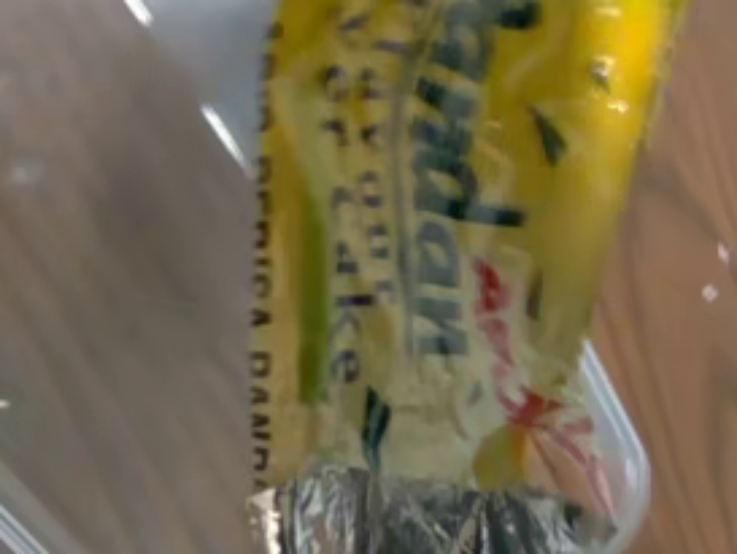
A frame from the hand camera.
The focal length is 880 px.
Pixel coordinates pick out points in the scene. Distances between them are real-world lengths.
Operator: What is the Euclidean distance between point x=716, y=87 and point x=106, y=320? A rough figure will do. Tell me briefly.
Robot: Around 28cm.
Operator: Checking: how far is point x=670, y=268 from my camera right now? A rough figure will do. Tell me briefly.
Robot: Close to 38cm.
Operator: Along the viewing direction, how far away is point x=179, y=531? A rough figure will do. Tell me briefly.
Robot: That's 27cm.
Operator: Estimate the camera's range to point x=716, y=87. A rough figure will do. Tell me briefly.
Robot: 39cm from the camera.
